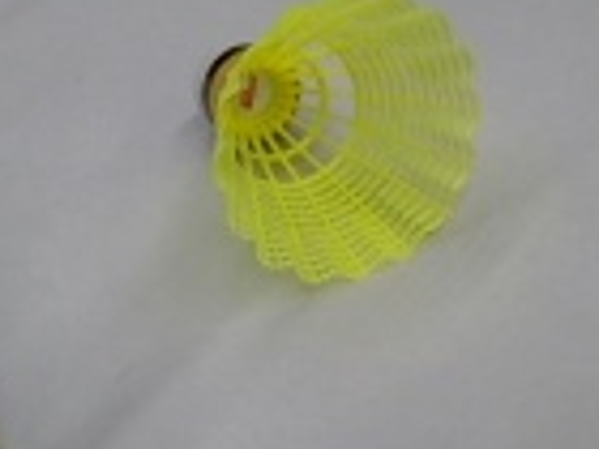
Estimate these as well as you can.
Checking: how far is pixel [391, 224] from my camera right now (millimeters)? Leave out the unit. 228
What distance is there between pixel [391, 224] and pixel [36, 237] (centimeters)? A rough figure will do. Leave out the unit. 9
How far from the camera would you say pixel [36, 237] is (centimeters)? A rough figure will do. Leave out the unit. 24
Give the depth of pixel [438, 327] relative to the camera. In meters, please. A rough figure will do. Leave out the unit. 0.21
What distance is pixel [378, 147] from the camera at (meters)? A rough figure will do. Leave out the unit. 0.23
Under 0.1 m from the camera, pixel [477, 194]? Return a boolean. false
